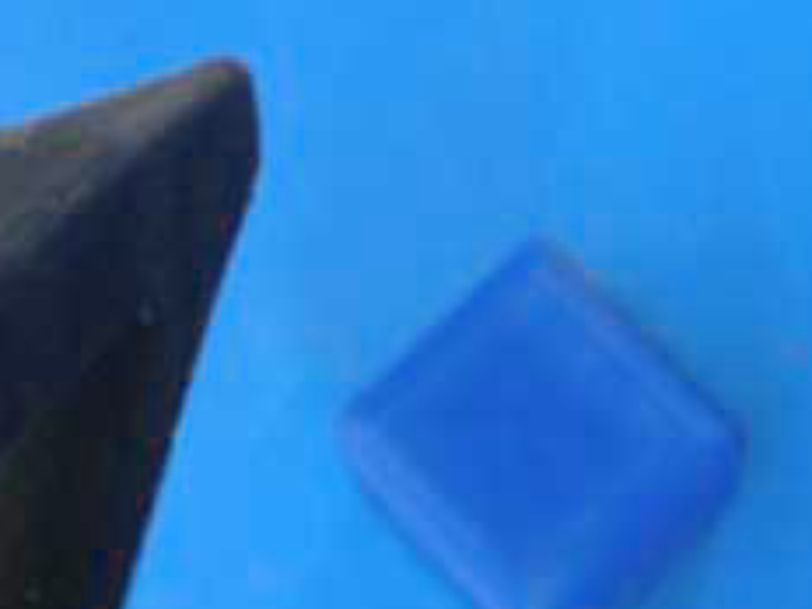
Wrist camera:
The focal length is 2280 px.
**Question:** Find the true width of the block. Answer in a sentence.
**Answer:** The block is approximately 0.040m in width.

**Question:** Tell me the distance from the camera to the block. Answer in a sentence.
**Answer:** The image puts the block at a depth of 0.277m.

